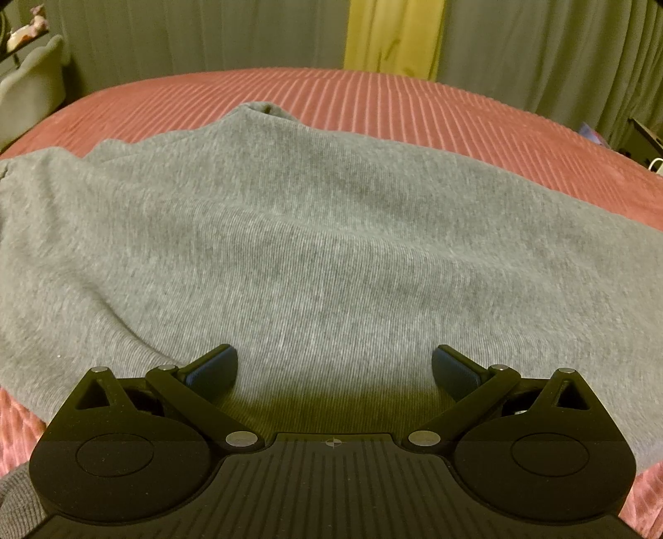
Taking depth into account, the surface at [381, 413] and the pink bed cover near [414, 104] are 36 cm apart.
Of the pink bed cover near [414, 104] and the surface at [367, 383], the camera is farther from the pink bed cover near [414, 104].
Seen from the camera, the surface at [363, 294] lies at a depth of 16 cm.
